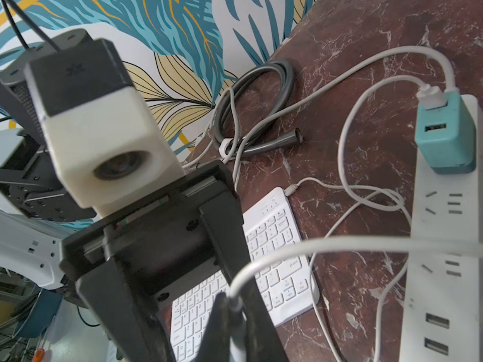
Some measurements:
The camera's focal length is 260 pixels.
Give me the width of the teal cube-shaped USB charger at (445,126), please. 4 centimeters.
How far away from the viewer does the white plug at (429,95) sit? 18 centimeters.
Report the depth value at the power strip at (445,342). 16 centimeters.
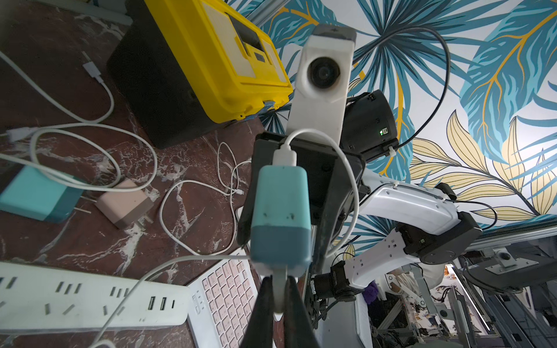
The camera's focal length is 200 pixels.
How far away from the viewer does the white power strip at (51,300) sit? 16 centimeters.
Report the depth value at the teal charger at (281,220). 9 centimeters.
